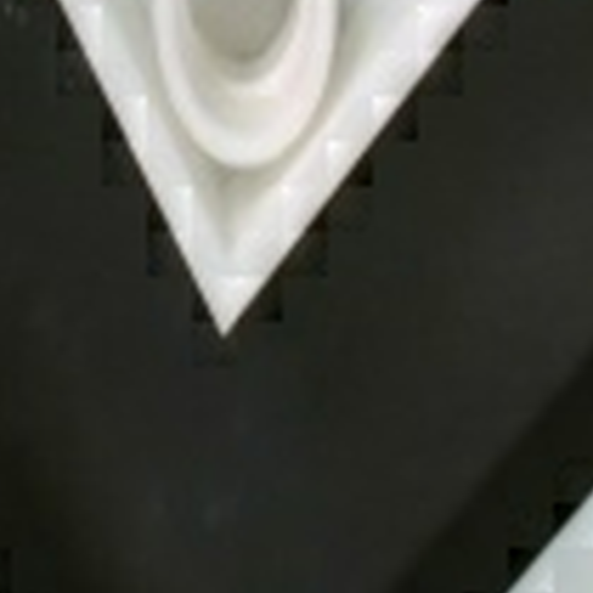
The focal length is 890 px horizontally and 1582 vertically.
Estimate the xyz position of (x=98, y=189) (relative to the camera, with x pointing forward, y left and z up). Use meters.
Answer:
(0.187, 0.042, 0.013)

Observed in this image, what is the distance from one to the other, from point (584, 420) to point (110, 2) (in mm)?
121

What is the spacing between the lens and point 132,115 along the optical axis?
0.15 metres

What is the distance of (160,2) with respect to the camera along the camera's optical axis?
0.15m

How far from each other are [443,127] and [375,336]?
0.098 feet

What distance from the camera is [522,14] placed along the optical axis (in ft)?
0.61

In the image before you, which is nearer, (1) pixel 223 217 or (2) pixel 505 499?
(1) pixel 223 217

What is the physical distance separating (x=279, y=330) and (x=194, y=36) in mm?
45

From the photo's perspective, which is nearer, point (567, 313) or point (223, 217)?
point (223, 217)

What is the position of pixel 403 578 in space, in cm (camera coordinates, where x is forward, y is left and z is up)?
(21.3, -2.5, -3.7)

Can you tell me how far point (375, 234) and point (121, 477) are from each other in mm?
65

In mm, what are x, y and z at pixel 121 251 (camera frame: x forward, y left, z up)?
(190, 38, 5)

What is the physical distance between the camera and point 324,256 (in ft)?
0.64

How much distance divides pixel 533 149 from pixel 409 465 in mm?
49

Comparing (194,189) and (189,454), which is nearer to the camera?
(194,189)

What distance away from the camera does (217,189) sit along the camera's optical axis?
0.540ft

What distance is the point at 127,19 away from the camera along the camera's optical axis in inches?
6.28

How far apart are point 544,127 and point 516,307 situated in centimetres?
2.4

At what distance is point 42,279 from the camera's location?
18.9cm

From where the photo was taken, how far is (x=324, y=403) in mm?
202

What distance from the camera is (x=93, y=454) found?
0.20m
